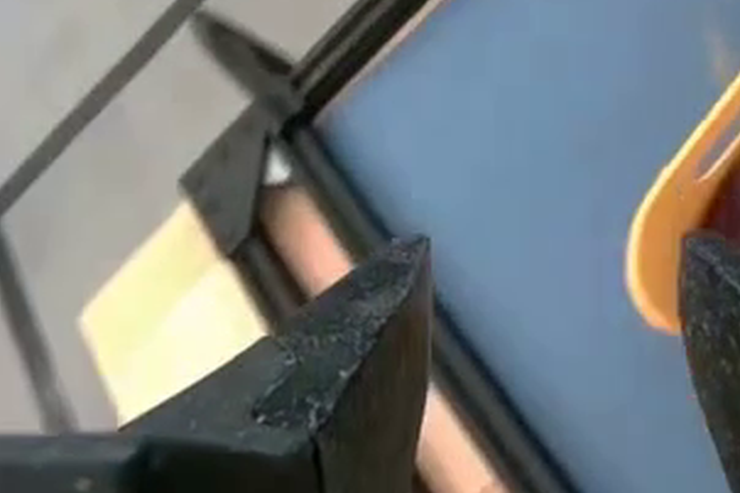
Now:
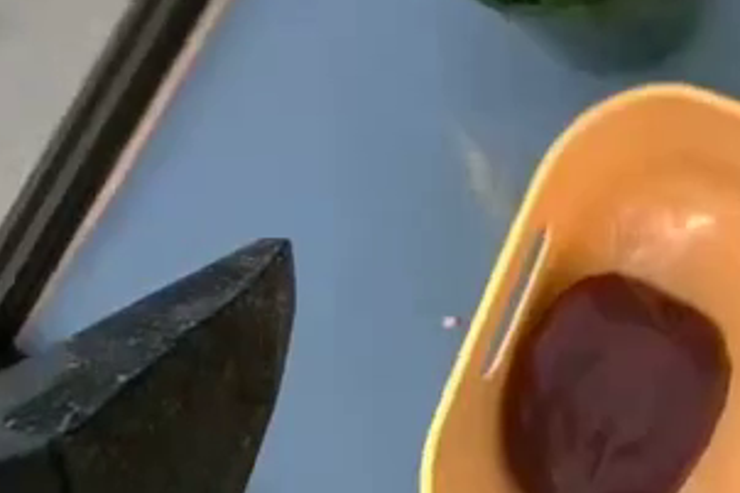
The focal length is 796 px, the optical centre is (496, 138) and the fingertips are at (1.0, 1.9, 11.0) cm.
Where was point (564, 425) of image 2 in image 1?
out of view
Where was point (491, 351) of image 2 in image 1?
[706, 168]
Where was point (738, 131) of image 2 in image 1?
out of view
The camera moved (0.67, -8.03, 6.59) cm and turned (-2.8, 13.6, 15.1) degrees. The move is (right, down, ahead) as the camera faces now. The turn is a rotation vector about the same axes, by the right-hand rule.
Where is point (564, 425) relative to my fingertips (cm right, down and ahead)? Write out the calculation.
Match in image 1: out of view, so can't triangulate
Estimated depth ≈ 23.2 cm
Right of the camera = (x - centre x) × depth / focal length = (564 - 496) × 23.2 / 796 = 2.0 cm
Down from the camera = (y - centre y) × depth / focal length = (425 - 138) × 23.2 / 796 = 8.4 cm
From the fingertips = (right, down, depth) - fingertips = (2.0, 8.4, 23.2) - (1.0, 1.9, 11.0) = (1.0, 6.5, 12.2) cm
Is that point where the fingertips would close? no
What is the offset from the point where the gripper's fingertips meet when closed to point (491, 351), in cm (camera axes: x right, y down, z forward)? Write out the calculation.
Match in image 1: (706, 168)
Lens distortion: small
Without the rotation = (706, 168) rotated by (2.8, -13.6, -15.1) degrees = (510, 99)
Shift in y = 99 - 351 = -252 px
Pixels from centre = 99 - 138 = -39 px
Depth = (focal length × move down - pixels from centre × move ahead) / shift = (796 × (-8.03) - (-39) × 6.59) / (-252) = (-6391.88 - (-257.01)) / (-252) = -6134.87 / (-252) = 24.3 cm
Right of the camera = (x - centre x) × depth / focal length = (491 - 496) × 24.3 / 796 = -0.2 cm
Down from the camera = (y - centre y) × depth / focal length = (351 - 138) × 24.3 / 796 = 6.5 cm
From the fingertips = (right, down, depth) - fingertips = (-0.2, 6.5, 24.3) - (1.0, 1.9, 11.0) = (-1.2, 4.6, 13.3) cm
Is that point where the fingertips would close? no
